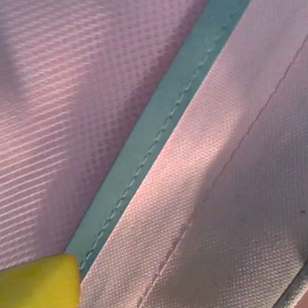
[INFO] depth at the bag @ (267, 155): 9 cm
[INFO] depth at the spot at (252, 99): 9 cm
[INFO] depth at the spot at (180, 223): 10 cm
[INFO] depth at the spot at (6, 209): 10 cm
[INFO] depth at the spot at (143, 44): 9 cm
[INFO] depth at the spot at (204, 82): 9 cm
